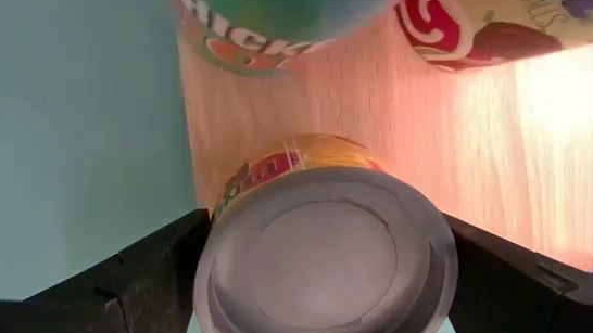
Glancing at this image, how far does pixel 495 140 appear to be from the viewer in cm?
16.1

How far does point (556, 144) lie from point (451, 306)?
0.405ft

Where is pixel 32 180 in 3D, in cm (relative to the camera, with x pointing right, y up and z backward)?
(-11.4, -0.6, -15.0)

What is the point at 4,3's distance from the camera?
143 millimetres

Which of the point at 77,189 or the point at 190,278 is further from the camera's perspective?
the point at 77,189

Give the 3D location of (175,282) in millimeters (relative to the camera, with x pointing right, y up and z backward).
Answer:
(-28, -26, -80)

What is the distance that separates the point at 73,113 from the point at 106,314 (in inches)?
5.00

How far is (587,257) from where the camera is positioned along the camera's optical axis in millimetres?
180

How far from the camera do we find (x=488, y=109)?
0.158 metres

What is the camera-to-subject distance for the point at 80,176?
15.5 centimetres

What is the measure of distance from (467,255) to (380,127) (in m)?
0.075

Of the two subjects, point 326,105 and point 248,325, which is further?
point 326,105

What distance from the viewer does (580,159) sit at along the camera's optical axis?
6.79 inches

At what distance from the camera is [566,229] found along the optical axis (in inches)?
6.88

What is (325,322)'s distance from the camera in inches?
3.87

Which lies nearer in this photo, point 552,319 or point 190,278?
point 552,319

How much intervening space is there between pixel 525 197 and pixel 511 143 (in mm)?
28

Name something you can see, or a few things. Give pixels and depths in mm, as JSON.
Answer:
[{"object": "yellow-labelled can", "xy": [324, 268], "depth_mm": 95}]
